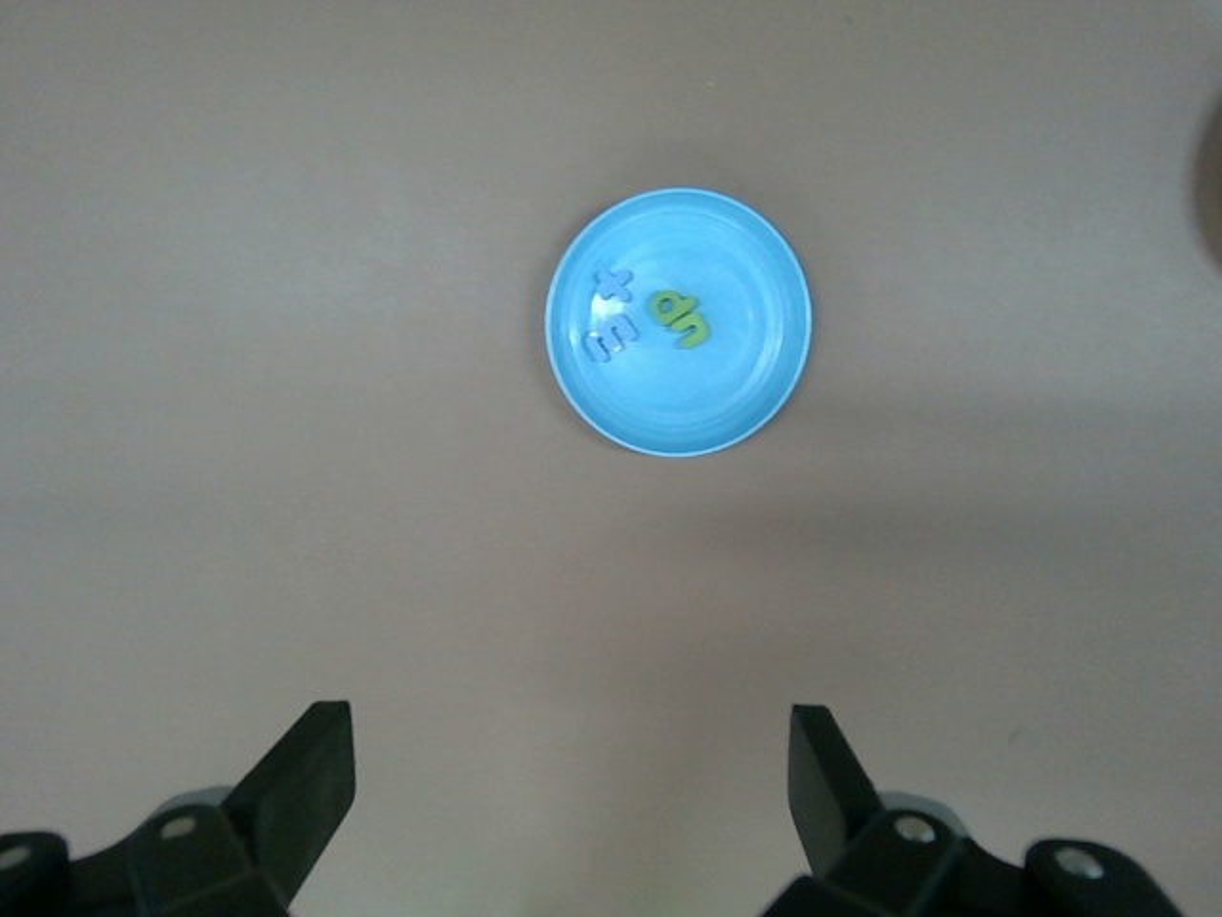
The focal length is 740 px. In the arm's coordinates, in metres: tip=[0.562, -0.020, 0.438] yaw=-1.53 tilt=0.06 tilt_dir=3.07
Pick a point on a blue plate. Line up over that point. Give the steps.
Blue plate: pixel (747, 394)
Spot straight below the gripper: (608, 464)
Error right in the image ~ 0.110 m
Error up in the image ~ 0.057 m
Image right, in the arm's axes = (cos(yaw), sin(yaw)) = (cos(-1.53), sin(-1.53)) = (0.041, -0.999)
Image up, in the arm's axes = (-sin(yaw), cos(yaw)) = (0.999, 0.041)
Move = error right * image right + error up * image up = 0.110 * (0.041, -0.999) + 0.057 * (0.999, 0.041) = (0.061, -0.108) m
Goal = tip + move = (0.562, -0.020) + (0.061, -0.108) = (0.623, -0.128) m
Length of the move = sqrt(0.061**2 + (-0.108)**2) = 0.124 m
Already lined up (within 0.02 m)? 0.124 >= 0.02, so no
